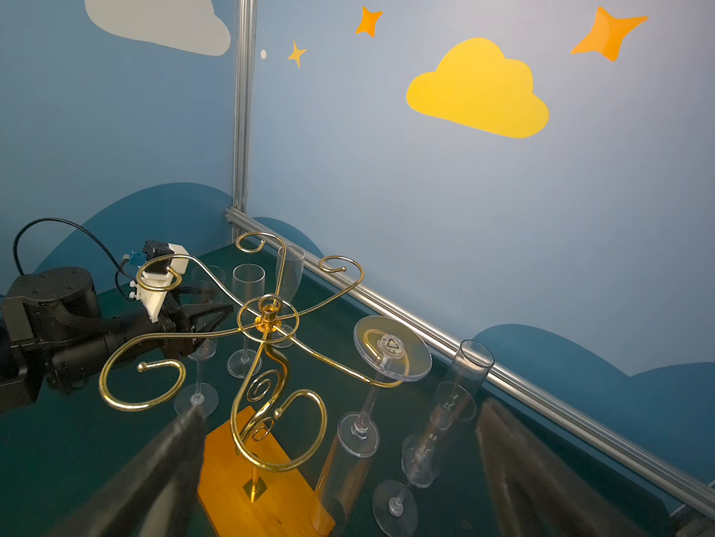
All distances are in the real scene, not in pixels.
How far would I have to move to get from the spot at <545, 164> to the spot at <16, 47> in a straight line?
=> 36.2 in
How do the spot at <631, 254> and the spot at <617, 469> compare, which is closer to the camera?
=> the spot at <631, 254>
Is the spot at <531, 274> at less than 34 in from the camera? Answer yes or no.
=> yes
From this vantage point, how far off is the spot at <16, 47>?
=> 17.3 in
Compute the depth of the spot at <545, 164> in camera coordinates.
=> 21.0 in
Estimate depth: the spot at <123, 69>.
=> 22.4 in
